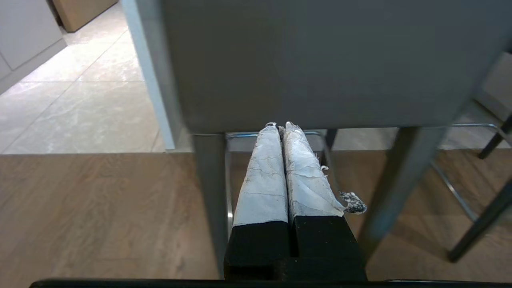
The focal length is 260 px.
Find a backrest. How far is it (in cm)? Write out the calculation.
Location: (317, 63)
Opposite edges: (172, 66), (490, 66)
Size in the image = 490 - 172 = 318 px
True size ≈ 35.9 cm
Depth = focal length × true size / size in the image = 260 × 35.9 / 318 = 29.4 cm
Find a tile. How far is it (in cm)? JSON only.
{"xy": [98, 120], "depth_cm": 120.7}
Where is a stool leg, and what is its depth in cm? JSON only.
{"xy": [486, 222], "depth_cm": 63.0}
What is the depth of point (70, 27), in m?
1.988
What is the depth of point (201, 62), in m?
0.274
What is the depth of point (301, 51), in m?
0.272
